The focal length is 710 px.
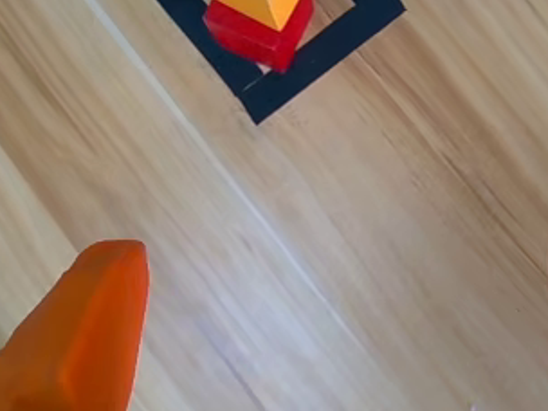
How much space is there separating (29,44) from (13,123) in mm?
46

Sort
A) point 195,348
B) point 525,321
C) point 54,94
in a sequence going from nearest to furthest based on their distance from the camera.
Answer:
point 525,321
point 195,348
point 54,94

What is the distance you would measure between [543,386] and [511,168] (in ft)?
0.372

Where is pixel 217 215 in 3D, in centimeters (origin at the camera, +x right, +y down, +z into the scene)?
(-3.0, 0.6, 38.3)

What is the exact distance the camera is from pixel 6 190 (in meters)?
0.401

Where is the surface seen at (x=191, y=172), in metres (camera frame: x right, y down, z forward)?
(-0.044, -0.018, 0.387)

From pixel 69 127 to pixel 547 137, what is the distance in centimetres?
25.8

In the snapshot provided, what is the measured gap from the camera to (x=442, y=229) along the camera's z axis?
0.365 metres

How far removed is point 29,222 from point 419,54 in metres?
0.231

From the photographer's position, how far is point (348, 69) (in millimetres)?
380

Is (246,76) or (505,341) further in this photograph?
(246,76)

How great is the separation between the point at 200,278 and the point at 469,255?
0.467 feet

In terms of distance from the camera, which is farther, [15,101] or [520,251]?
[15,101]

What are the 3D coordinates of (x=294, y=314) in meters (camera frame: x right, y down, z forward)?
(0.011, 0.058, 0.371)

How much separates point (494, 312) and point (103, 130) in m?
0.232

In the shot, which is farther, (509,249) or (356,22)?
(356,22)

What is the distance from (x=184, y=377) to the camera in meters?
0.377

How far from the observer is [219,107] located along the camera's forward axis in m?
0.389

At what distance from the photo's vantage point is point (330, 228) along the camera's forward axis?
37.3 cm

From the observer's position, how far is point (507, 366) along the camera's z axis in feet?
1.158

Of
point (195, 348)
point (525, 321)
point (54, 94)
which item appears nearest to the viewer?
point (525, 321)

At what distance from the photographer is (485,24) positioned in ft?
1.220

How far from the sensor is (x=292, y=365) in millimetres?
369
